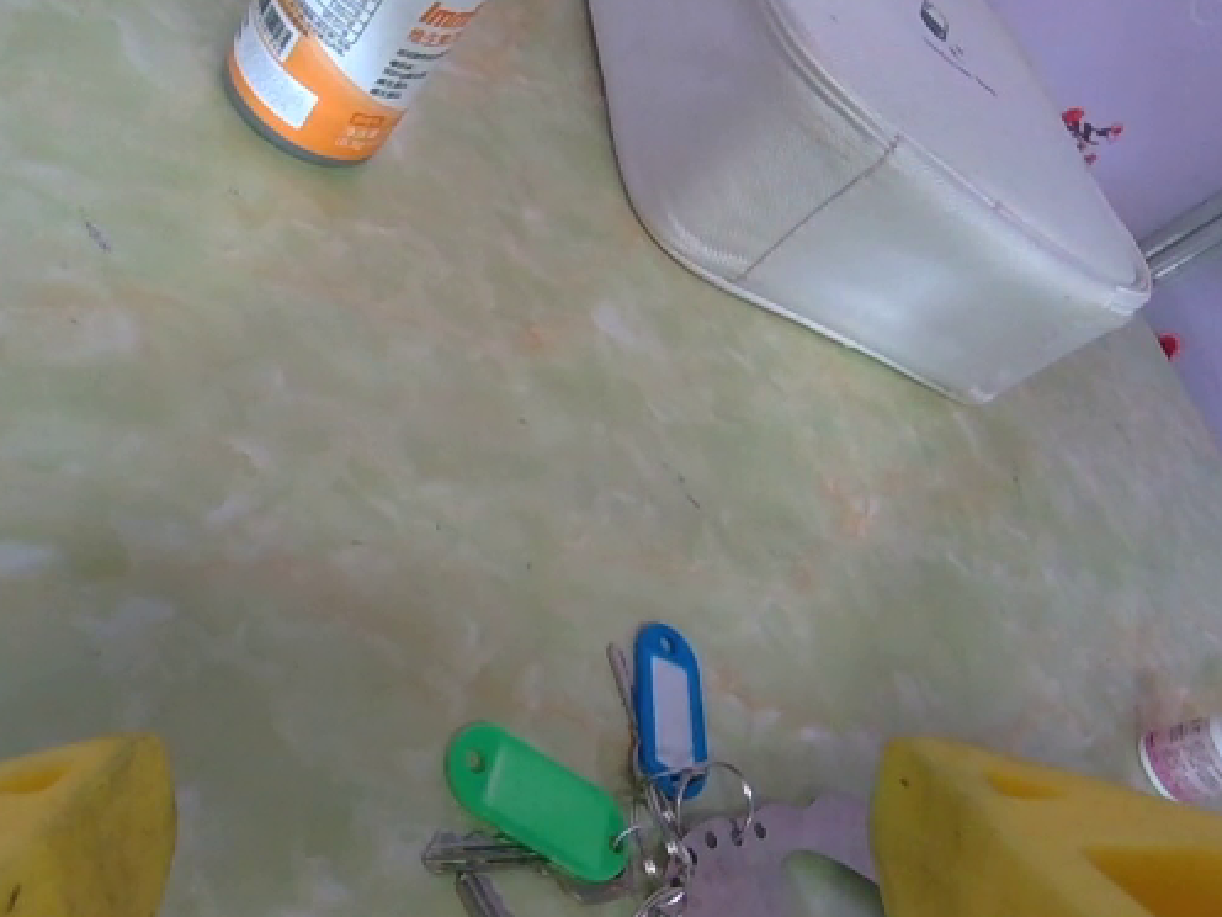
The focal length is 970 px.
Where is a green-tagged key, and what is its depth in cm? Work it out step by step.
Location: (523, 792)
Opposite edges: (450, 748), (622, 853)
Size in pixels = √((622 - 450)² + (853 - 748)²) = 202 px
True size ≈ 4.7 cm
Depth = focal length · true size / size in pixels = 970 · 4.7 / 202 = 22.6 cm
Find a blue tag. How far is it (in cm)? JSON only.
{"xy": [671, 728], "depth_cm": 25.1}
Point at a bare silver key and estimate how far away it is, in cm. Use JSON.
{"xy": [491, 913], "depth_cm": 20.2}
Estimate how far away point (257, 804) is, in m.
0.187
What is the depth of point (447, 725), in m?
0.220
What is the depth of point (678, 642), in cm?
27.3
